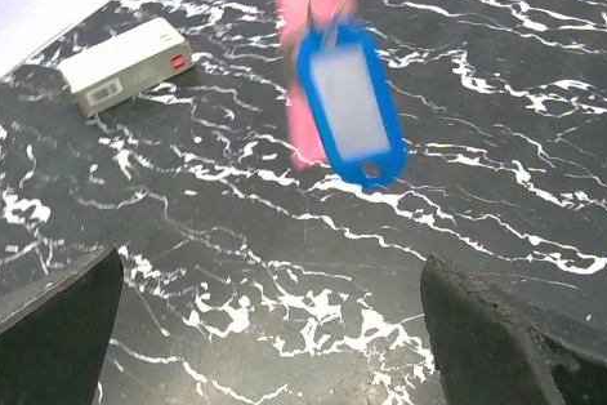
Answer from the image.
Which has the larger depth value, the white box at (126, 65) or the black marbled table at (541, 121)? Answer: the white box
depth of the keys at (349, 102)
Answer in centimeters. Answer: 13 cm
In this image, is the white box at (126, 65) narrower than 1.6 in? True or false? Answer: false
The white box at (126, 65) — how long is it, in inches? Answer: 4 in
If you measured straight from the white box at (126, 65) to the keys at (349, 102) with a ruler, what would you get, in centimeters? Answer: 37 cm
